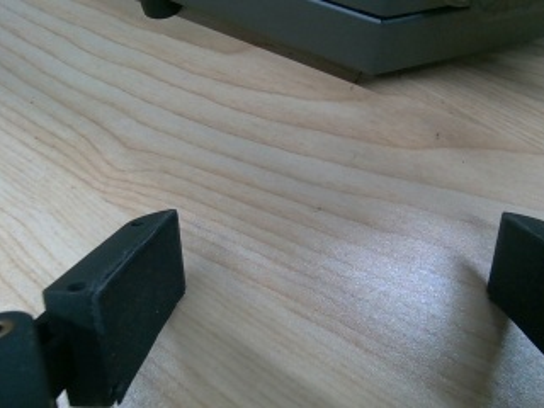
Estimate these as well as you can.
depth of the point at (266, 56) relative to the point at (323, 272), how much more
(in centimetres)

6.8 centimeters

Along the viewing direction, how far away is the point at (417, 296) in centimetres?

12.6 centimeters

Give the depth of the point at (441, 140) relative to the camera. (in centimetres)

16.3 centimeters

Find the depth of the point at (396, 89). (in centimetres)

18.2 centimeters

Seen from the camera, which is farther off, the point at (424, 133) or the point at (284, 306)?

the point at (424, 133)

Q: distance between the point at (441, 140) and the point at (424, 133) in centimetres?

0.8 centimeters

